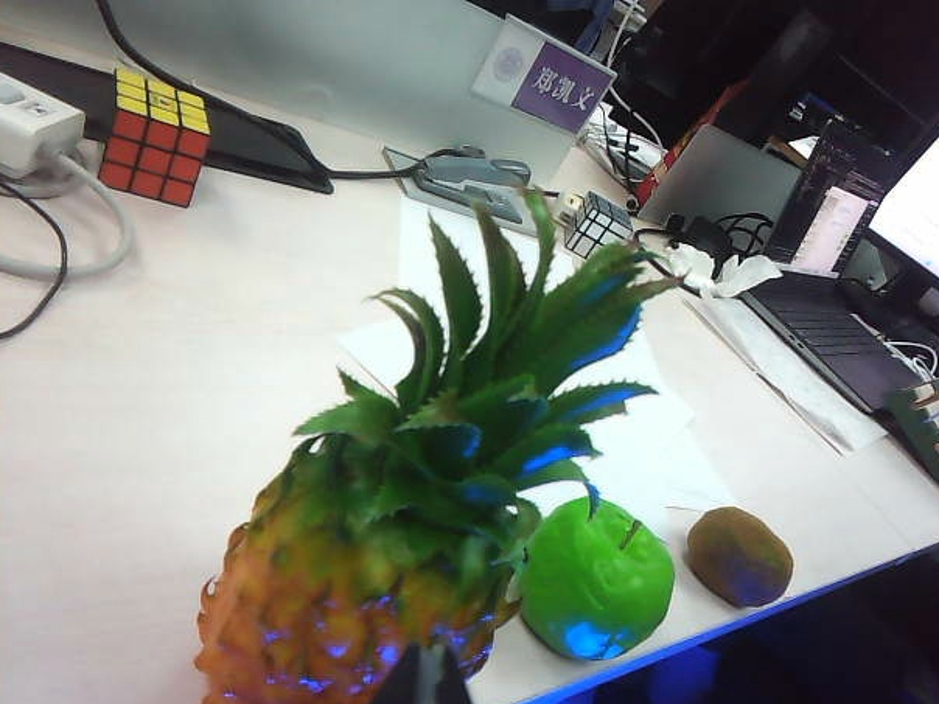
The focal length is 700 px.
tcp to the apple along the approach axis, how far
Answer in millimetres. Just the number.
181
Which way should I jog the tool to line it up with the pineapple, left or right?
left
Tell me the sideways offset of the apple relative to the end effector. Answer in millimetres.
55 to the right
Compute the distance along the gripper's forward axis from the finger tips to the pineapple. Answer in millimetres. Just the number.
83
